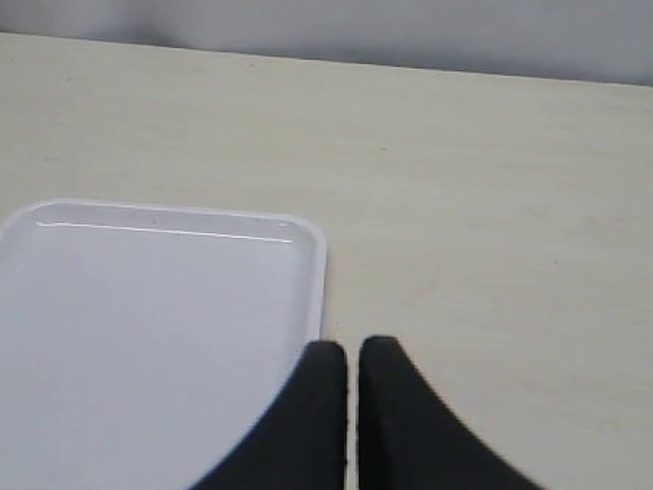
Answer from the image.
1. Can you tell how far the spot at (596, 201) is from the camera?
Around 20.6 in.
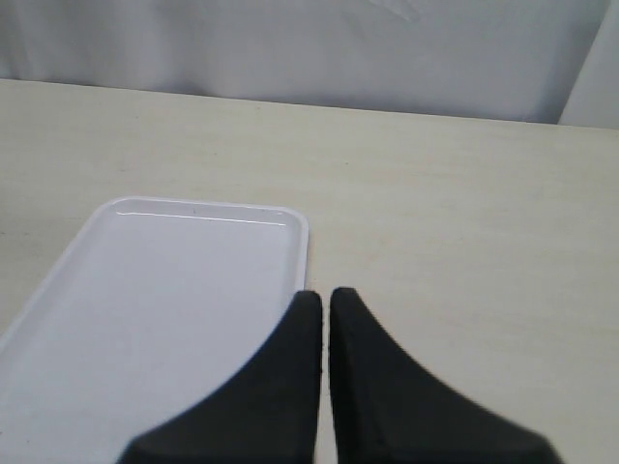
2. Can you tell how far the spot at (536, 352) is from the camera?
Around 14.0 in.
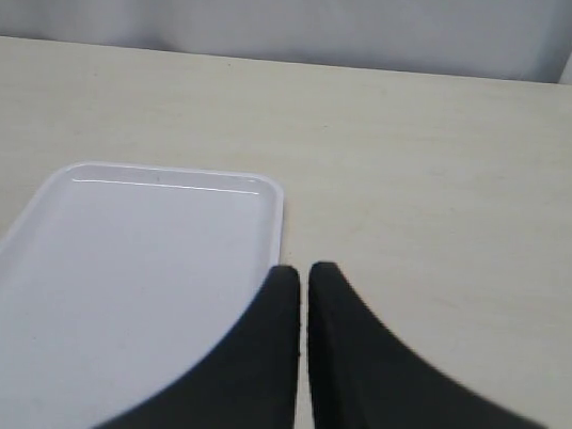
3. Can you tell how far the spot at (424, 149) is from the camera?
Around 21.2 in.
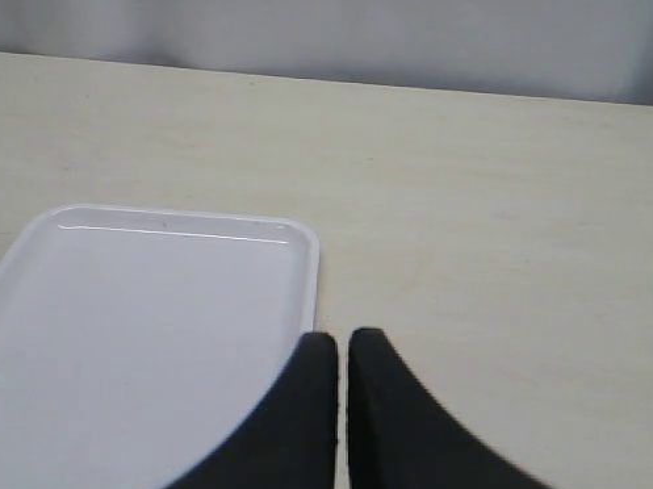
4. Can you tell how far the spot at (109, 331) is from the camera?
Around 15.2 in.
